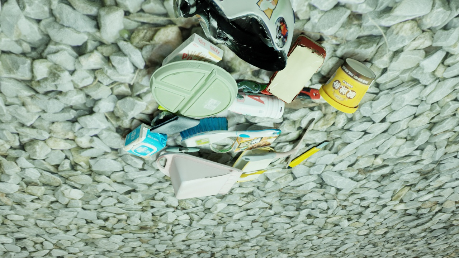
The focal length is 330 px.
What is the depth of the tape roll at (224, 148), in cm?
113.2
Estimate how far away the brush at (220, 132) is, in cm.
100.9
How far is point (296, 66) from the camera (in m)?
0.822
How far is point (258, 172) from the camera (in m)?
1.195
